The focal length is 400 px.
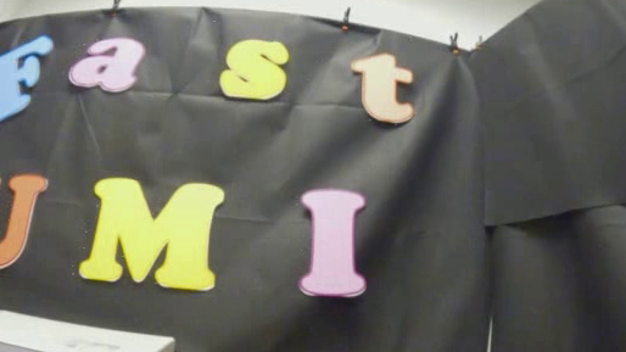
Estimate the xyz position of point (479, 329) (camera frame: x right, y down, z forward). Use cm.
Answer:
(44.3, 43.0, 87.4)

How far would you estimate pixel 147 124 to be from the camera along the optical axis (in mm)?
1034

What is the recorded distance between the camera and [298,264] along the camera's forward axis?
91.8cm

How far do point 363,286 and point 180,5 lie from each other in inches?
50.34

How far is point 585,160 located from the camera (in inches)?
28.79

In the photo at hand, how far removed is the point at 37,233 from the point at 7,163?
0.251m

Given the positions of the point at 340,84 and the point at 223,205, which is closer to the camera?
the point at 223,205

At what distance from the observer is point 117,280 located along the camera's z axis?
2.785 ft

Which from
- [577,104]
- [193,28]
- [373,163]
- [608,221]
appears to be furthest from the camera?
[193,28]

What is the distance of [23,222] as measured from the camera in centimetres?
82.3

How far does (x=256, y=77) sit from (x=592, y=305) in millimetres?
1095

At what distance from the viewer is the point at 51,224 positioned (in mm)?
855

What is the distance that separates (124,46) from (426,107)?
37.71 inches

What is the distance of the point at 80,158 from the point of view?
945mm

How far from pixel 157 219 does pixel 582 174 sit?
3.379 ft

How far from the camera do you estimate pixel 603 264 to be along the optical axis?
2.034 ft

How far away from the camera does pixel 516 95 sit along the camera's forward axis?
993 millimetres

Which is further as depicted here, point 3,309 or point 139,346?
point 3,309

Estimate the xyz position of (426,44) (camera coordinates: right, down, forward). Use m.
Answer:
(0.397, -0.546, 1.278)

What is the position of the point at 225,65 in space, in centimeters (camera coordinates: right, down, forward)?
(-25.8, -39.8, 114.5)

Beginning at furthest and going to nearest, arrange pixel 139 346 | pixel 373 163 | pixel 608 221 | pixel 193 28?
pixel 193 28 → pixel 373 163 → pixel 608 221 → pixel 139 346

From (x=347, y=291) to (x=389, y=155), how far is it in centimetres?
43.1

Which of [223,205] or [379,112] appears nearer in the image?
[223,205]
